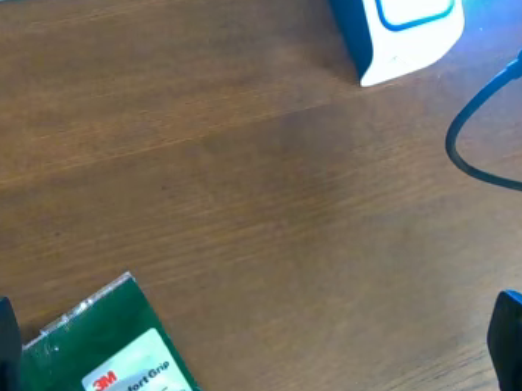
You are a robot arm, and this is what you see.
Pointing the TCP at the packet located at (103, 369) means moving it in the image down.
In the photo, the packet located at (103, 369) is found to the left of the gripper.
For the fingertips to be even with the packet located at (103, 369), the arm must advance 6.4 in.
